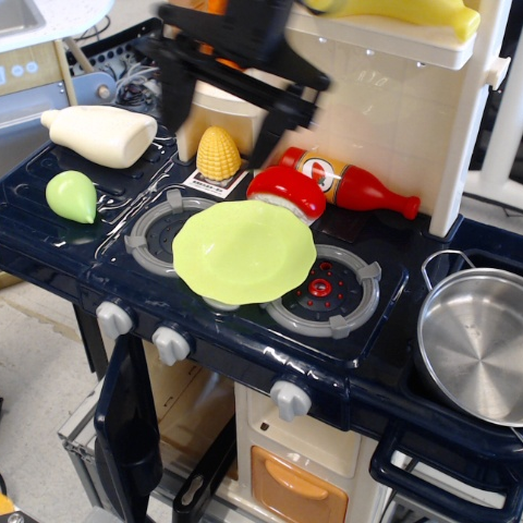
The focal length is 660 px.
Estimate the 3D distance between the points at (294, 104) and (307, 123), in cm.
1.5
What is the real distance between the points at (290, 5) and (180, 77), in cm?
7.0
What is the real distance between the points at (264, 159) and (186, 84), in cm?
6.1
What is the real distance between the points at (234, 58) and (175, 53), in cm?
3.6
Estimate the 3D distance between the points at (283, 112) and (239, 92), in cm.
3.1
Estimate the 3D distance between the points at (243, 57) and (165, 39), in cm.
5.0
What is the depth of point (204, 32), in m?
0.35
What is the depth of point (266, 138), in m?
0.37
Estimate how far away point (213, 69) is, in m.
0.36
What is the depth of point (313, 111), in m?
0.36
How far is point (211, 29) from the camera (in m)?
0.35
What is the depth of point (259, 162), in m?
0.38
